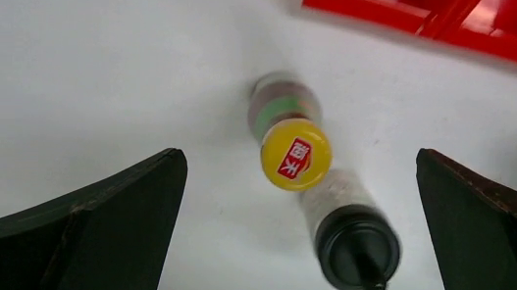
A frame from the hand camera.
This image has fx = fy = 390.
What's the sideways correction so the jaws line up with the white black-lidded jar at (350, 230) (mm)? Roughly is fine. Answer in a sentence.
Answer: It comes to 30 mm to the right.
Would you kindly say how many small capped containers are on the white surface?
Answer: There are two small capped containers on the white surface.
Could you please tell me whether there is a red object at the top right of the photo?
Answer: Yes, there is a red object at the top right.
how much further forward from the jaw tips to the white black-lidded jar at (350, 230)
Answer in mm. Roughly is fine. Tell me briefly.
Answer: About 24 mm, forward only.
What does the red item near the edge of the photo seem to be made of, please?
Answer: Shiny plastic, it seems.
